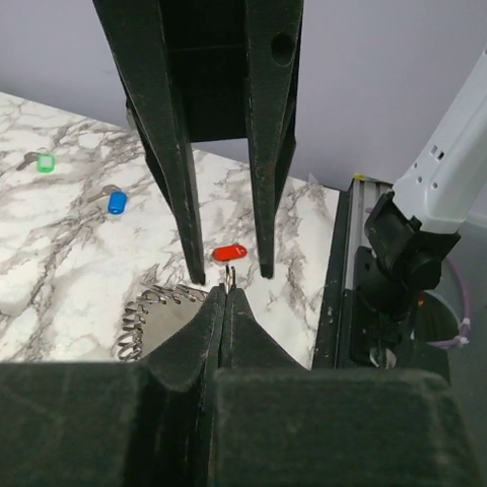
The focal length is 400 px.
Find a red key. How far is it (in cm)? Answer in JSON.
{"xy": [223, 254], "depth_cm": 52.2}
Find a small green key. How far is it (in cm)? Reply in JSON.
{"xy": [45, 159], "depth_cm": 60.8}
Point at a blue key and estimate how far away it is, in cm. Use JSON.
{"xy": [117, 202], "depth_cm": 55.8}
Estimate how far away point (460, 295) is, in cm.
54.6
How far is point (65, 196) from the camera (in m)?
0.557
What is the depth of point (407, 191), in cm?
39.5
